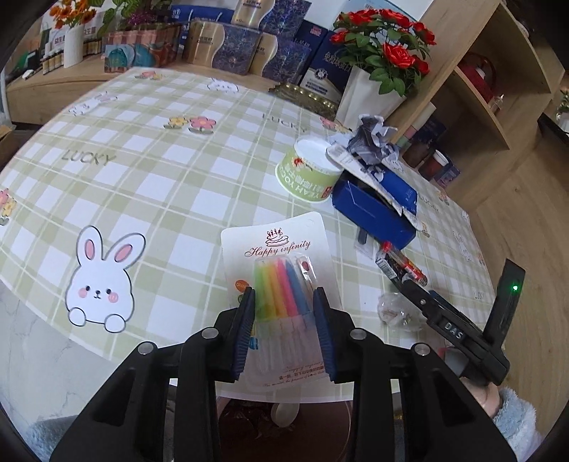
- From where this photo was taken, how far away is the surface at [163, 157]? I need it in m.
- approximately 0.226 meters
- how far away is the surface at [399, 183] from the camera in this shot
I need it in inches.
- approximately 13.4 inches
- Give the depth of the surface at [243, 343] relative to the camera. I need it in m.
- approximately 0.079 meters
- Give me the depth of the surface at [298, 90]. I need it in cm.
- approximately 63.2 centimeters
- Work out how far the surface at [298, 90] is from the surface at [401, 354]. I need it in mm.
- approximately 786 millimeters
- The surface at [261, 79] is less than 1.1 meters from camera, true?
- yep
